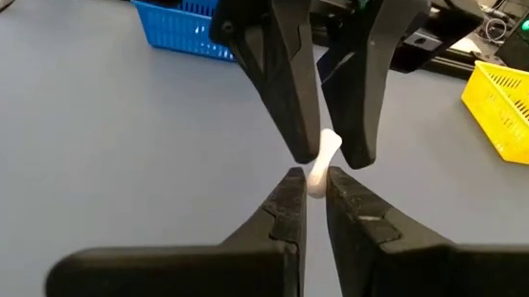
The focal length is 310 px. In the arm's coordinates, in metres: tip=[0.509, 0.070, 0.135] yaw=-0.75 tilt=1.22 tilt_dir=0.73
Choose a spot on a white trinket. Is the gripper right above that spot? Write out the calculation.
White trinket: at (318, 169)
Going straight down, the gripper lands: below the image
Offset right in the image ≈ -0.001 m
Offset up in the image ≈ 0.003 m
Image right, in the arm's axes = (cos(yaw), sin(yaw)) = (cos(-0.75), sin(-0.75)) = (0.732, -0.682)
Image up, in the arm's axes = (-sin(yaw), cos(yaw)) = (0.682, 0.732)
Move = offset right * image right + offset up * image up = -0.001 * (0.732, -0.682) + 0.003 * (0.682, 0.732) = (0.001, 0.003) m
New position = tip + move = (0.509, 0.070) + (0.001, 0.003) = (0.510, 0.073) m
Distance to move = sqrt(0.001^2 + 0.003^2) = 0.003 m
Lined up (within 0.02 m)? 0.003 < 0.02, so yes
